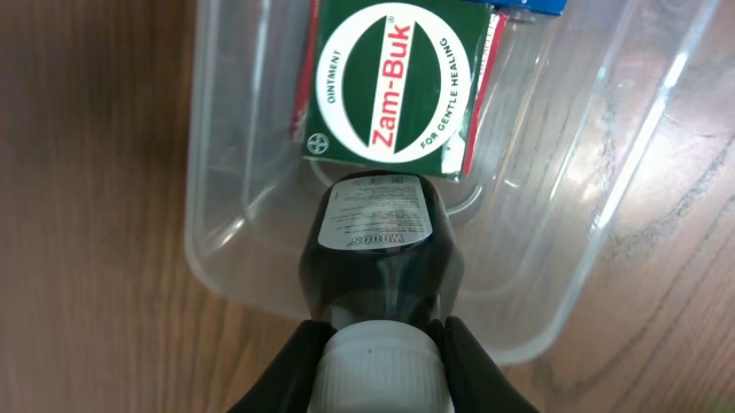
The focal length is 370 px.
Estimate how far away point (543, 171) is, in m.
0.207
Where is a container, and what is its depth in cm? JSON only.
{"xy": [590, 64], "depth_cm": 18.8}
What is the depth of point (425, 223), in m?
0.111
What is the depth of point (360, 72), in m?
0.135
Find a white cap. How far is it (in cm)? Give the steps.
Pixel: (381, 367)
Opposite edges: (317, 366), (442, 366)
Apparent size = 442 − 317 = 125 px
True size ≈ 2.6 cm
Distance from the camera = focal length × true size / apparent size = 370 × 2.6 / 125 = 7.7 cm
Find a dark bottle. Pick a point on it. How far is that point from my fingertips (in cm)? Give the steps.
Where the fingertips would meet: pixel (367, 339), depth ≈ 9.5 cm
Dark bottle: pixel (381, 258), depth ≈ 9.7 cm
Ahead = object depth − fingertip depth = 9.7 − 9.5 = 0.2 cm
Right of the fingertips ≈ 0.4 cm
Down from the fingertips ≈ -2.0 cm
Distance = √(ahead² + right² + down²) = √(0.2² + 0.4² + (-2.0)²) = 2.0 cm
